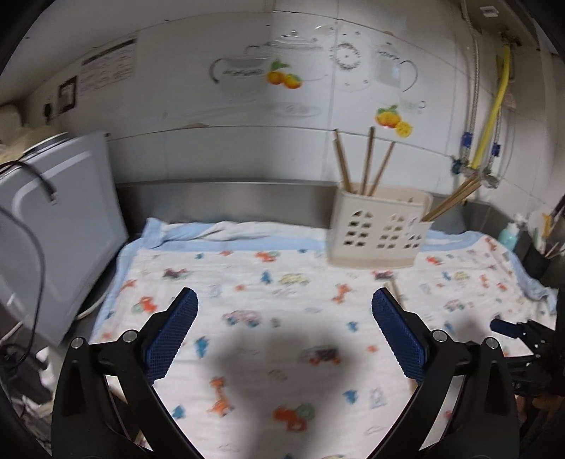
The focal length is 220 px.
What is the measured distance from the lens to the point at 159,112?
337mm

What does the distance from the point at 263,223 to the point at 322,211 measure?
4.91 inches

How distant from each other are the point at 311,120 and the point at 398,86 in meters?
0.214

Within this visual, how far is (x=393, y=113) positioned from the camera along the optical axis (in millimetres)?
377

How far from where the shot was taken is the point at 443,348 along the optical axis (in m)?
0.054

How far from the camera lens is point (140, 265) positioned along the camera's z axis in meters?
0.340

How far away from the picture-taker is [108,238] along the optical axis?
0.318 m

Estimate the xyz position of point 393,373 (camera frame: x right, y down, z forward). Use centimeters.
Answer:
(13.9, 18.6, 20.8)

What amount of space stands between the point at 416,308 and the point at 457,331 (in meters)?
0.094

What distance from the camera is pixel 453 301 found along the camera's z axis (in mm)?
304

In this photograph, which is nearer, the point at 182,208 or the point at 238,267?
the point at 238,267

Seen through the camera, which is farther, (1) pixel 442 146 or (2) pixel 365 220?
(1) pixel 442 146

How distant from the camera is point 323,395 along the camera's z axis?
0.190 metres

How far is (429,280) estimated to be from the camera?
35.7 cm

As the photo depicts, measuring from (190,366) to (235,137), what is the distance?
0.388 metres

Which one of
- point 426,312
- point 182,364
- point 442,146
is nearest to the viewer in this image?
point 182,364

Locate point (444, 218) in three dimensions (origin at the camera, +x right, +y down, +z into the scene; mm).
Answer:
(455, -30, 499)

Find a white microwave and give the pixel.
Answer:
(53, 226)
